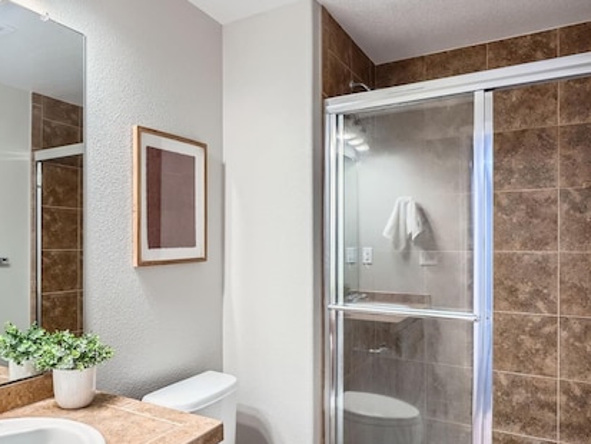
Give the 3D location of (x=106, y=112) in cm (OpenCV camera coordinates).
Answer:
(-71, -41, 163)

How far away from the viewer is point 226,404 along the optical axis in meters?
1.79

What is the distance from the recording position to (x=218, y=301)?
2.19 m

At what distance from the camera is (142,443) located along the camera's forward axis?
1.07 metres

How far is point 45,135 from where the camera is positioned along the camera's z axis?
143 centimetres

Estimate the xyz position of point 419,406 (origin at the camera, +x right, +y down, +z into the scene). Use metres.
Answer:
(0.55, 0.82, 1.98)

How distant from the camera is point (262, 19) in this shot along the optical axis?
2186mm

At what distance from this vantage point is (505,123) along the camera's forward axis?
2.63 m

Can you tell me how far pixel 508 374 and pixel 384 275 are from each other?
3.68 ft

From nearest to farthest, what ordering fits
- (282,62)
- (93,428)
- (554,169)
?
(93,428), (282,62), (554,169)

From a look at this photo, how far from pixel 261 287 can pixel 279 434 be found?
2.29 ft

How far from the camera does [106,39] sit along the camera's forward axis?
1.65m

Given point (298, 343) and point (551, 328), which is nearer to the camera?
point (298, 343)

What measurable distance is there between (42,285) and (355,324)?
4.41ft

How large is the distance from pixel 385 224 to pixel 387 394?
31.0 inches

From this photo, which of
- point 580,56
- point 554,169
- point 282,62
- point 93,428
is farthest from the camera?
point 554,169

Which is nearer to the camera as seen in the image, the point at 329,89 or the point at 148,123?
the point at 148,123

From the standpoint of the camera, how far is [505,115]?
264 centimetres

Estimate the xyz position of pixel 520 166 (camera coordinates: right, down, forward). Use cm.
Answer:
(123, -30, 259)

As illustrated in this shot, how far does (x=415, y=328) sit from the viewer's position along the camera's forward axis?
199 centimetres

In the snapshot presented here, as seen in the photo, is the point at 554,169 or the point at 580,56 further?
the point at 554,169

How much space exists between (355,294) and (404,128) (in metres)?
0.79

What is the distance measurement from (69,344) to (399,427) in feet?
4.88
